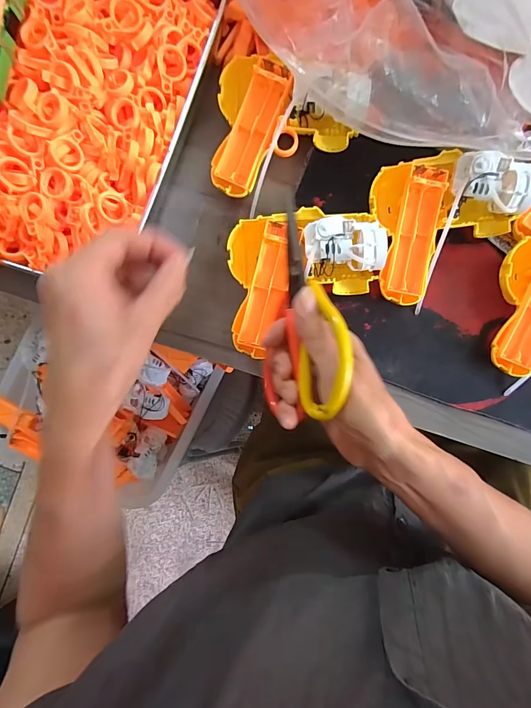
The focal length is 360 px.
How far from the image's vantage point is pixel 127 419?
52.2 cm

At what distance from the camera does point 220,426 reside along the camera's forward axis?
25.30 inches

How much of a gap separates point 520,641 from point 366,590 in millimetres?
94

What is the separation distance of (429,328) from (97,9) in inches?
15.40

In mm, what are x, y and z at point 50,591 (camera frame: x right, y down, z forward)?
(-150, 168, 253)

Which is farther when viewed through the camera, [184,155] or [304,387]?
[184,155]

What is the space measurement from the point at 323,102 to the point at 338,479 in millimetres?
361

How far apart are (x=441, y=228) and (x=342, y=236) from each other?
9.4 cm

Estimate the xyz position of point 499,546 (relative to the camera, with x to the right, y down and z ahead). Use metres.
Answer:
(0.166, 0.137, 0.235)

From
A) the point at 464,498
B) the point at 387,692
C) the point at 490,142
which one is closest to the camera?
the point at 387,692

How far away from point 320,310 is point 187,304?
0.16 metres

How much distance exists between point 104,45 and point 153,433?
44.8 cm

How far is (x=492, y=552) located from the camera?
240mm

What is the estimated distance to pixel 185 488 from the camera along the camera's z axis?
1.01m

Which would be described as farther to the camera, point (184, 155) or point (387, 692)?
point (184, 155)

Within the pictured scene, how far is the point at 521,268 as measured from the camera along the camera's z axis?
0.32 m

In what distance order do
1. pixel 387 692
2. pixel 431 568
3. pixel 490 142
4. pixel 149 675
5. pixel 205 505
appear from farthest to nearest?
1. pixel 205 505
2. pixel 490 142
3. pixel 431 568
4. pixel 149 675
5. pixel 387 692

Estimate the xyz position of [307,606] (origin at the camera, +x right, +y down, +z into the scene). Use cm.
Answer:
(2.9, 17.0, 22.9)

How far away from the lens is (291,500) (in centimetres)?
38.1

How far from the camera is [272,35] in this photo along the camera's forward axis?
32.6 cm

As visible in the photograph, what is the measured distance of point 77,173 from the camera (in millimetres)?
306

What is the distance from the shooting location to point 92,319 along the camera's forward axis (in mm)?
209

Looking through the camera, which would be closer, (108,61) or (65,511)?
(65,511)
